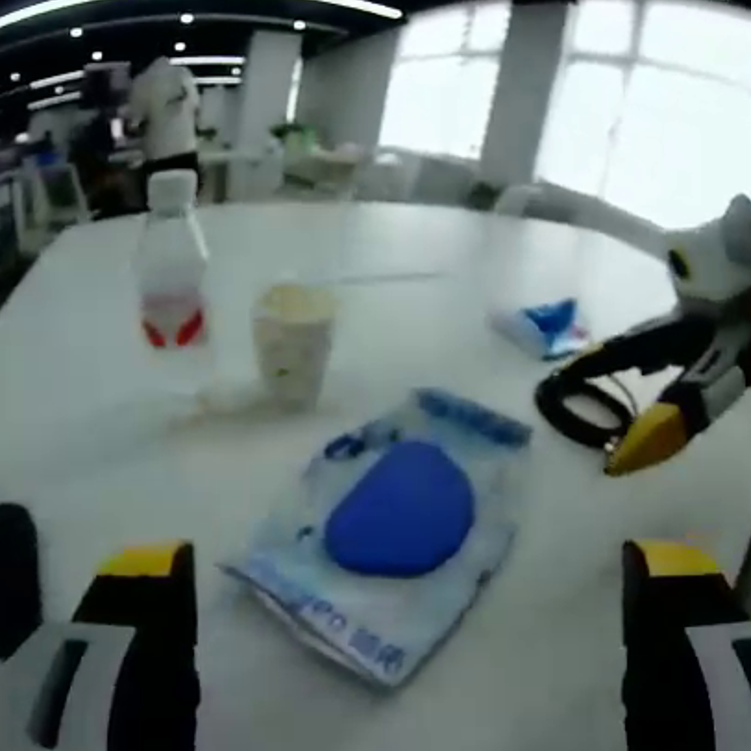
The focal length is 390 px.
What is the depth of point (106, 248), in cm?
54.0
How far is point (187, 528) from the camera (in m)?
0.191
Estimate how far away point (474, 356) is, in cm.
41.6
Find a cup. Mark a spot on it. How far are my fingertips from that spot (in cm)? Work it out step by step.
Where the fingertips would meet: pixel (398, 531), depth ≈ 12.4 cm
Cup: pixel (293, 341), depth ≈ 25.7 cm
Ahead = object depth - fingertip depth = 25.7 - 12.4 = 13.3 cm
Right of the fingertips ≈ -7.4 cm
Down from the fingertips ≈ -7.7 cm
Straight-line distance = √(ahead² + right² + down²) = √(13.3² + (-7.4)² + (-7.7)²) = 17.1 cm
